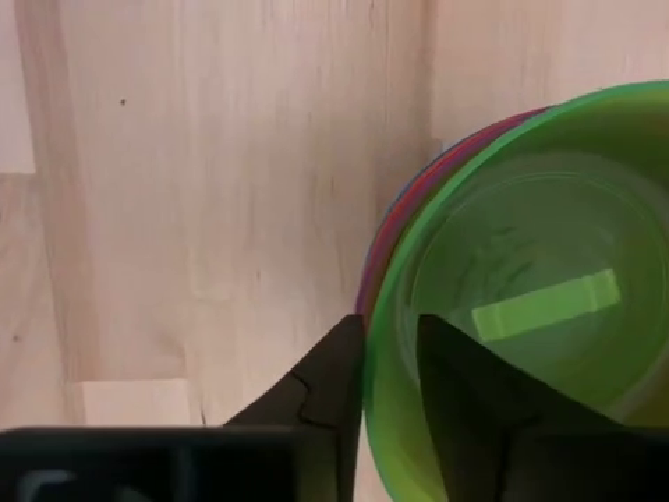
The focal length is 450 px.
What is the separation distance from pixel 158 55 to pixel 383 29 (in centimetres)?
7.8

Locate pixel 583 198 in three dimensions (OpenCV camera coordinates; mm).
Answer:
(79, -17, 139)

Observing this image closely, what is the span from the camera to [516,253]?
0.145m

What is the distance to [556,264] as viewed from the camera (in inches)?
5.74

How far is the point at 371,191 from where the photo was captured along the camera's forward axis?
0.551ft

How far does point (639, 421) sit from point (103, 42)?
216 millimetres

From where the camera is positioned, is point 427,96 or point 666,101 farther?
point 427,96

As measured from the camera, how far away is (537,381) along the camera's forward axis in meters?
0.070

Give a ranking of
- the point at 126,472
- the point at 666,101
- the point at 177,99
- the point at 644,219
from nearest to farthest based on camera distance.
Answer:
the point at 126,472, the point at 666,101, the point at 644,219, the point at 177,99

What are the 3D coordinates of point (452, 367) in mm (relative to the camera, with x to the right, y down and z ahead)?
(21, 21, 81)

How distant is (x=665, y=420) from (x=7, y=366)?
23.1 centimetres

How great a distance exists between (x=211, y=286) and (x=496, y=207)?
10.6 centimetres

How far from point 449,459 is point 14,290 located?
164 millimetres

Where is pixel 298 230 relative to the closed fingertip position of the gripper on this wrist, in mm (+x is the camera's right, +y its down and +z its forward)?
(-28, -27, 61)

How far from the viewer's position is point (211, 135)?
6.33 inches

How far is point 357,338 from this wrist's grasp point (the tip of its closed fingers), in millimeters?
21

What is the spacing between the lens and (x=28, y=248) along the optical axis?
0.542 feet

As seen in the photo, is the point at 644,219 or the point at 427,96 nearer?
the point at 644,219

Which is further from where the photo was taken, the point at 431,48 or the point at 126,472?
the point at 431,48

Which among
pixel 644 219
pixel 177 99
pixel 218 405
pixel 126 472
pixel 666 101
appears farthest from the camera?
pixel 218 405

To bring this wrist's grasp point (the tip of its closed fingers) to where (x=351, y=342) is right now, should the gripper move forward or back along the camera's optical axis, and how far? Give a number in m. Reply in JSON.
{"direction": "back", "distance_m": 0.021}

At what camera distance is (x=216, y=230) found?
6.60 inches

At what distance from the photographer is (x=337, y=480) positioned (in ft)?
0.216

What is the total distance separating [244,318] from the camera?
0.175m

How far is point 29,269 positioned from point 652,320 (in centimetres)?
21.8

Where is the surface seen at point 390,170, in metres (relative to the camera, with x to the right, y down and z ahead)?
(0.021, -0.030, 0.167)

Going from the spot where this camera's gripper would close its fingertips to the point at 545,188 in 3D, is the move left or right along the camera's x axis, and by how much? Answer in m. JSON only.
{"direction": "right", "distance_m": 0.051}
